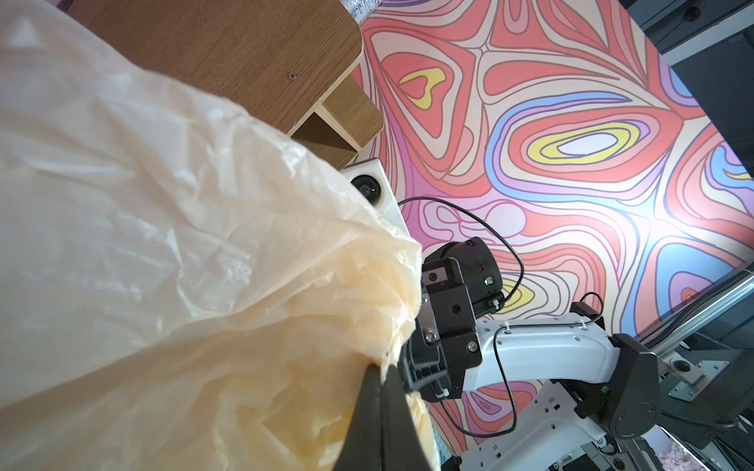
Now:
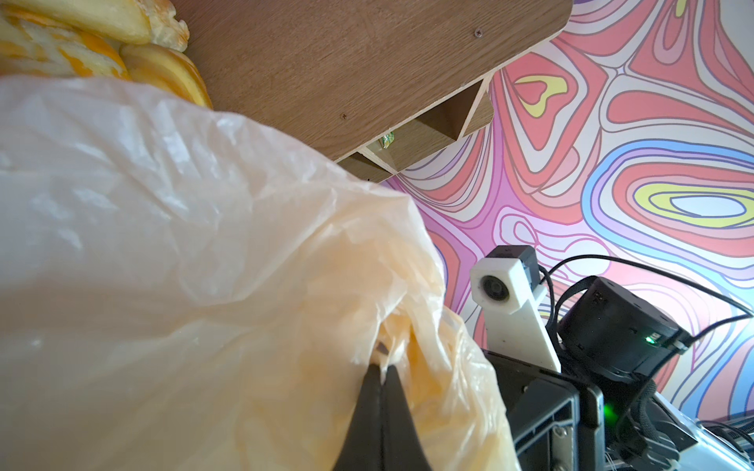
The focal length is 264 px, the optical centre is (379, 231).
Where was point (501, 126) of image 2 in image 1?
[399, 126]
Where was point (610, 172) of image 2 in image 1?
[502, 139]
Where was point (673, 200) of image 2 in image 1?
[559, 148]
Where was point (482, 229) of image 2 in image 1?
[409, 222]
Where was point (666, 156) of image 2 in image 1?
[542, 111]
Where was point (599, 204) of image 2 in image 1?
[501, 169]
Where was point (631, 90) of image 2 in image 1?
[497, 63]
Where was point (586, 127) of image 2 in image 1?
[470, 106]
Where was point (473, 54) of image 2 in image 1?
[294, 95]
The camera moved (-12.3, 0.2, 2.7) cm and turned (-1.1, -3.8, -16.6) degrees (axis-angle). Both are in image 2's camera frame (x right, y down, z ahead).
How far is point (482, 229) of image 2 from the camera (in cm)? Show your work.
Same point in image 1: (409, 222)
Lens distortion: small
Corrected for the turn = (409, 222) rotated by (1.1, 3.8, 16.6) degrees = (429, 228)
Disparity in x = 429 - 482 = -53 px
Pixels from centre = 429 - 379 = 50 px
Depth = (focal length × move right - pixels from centre × move ahead) / disparity = (264 × (-12.3) - 50 × 2.7) / (-53) = (-3247.2 - 135) / (-53) = -3382.2 / (-53) = 63.8 cm
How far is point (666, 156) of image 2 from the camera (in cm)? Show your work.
Same point in image 1: (542, 111)
Lens distortion: small, but non-square pixels can throw off triangulation
Depth by eye ≈ 55.1 cm
